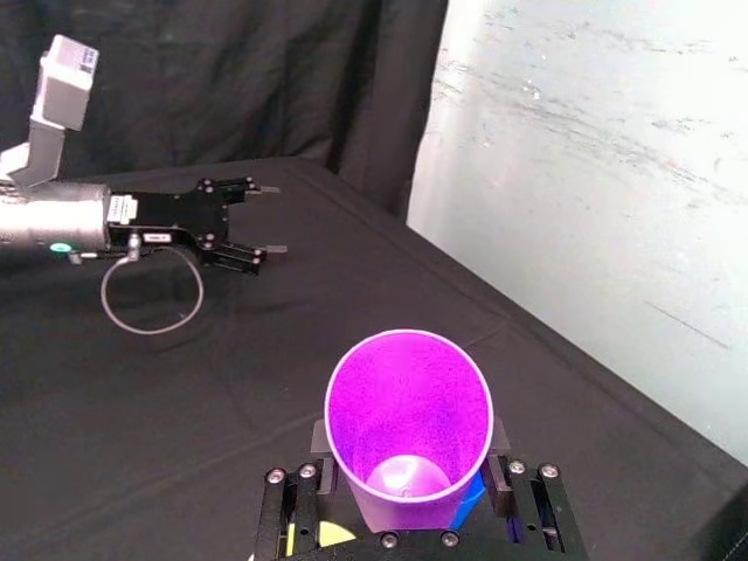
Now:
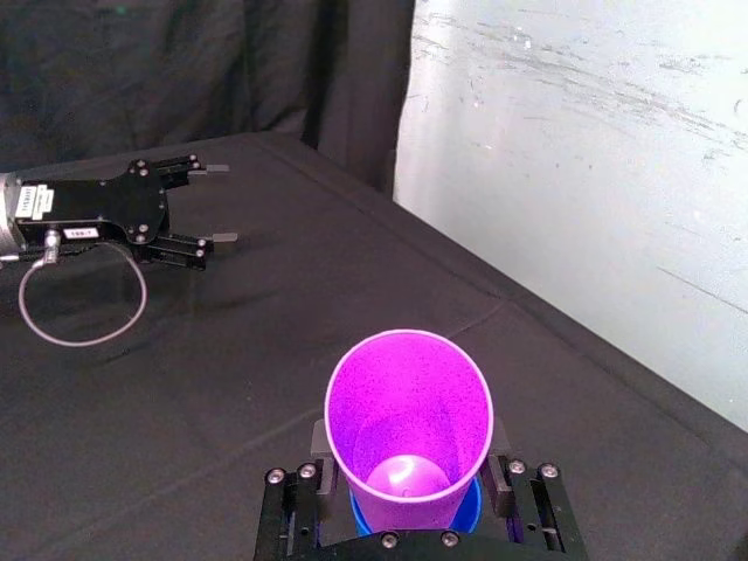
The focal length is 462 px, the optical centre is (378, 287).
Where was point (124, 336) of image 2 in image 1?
[180, 328]
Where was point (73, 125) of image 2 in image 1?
[123, 141]
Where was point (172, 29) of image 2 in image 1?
[220, 63]
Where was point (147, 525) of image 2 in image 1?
[205, 485]
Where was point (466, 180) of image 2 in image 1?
[474, 212]
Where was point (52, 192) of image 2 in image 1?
[136, 201]
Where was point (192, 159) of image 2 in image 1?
[248, 180]
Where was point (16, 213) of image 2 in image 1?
[108, 217]
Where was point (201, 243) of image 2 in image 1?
[257, 253]
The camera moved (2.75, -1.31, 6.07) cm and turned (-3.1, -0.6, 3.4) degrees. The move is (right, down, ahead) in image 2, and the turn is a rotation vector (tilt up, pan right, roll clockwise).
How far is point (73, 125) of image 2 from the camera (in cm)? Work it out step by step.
Match in image 1: (123, 141)
Lens distortion: small
With the camera's turn undone = (123, 141) rotated by (3.1, 0.6, -3.4) degrees = (116, 130)
Shift in x = 116 - 73 = 43 px
Pixels from centre = 116 - 378 = -262 px
Depth = (focal length * move right - pixels from centre * move ahead) / shift = (462 * 2.75 - (-262) * 6.07) / 43 = (1270.5 - (-1590.34)) / 43 = 2860.84 / 43 = 66.5 cm
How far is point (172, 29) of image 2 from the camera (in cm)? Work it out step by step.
Match in image 1: (220, 63)
Lens distortion: small
With the camera's turn undone = (220, 63) rotated by (3.1, 0.6, -3.4) degrees = (207, 42)
Shift in x = 207 - 172 = 35 px
Pixels from centre = 207 - 378 = -171 px
Depth = (focal length * move right - pixels from centre * move ahead) / shift = (462 * 2.75 - (-171) * 6.07) / 35 = (1270.5 - (-1037.97)) / 35 = 2308.47 / 35 = 66.0 cm
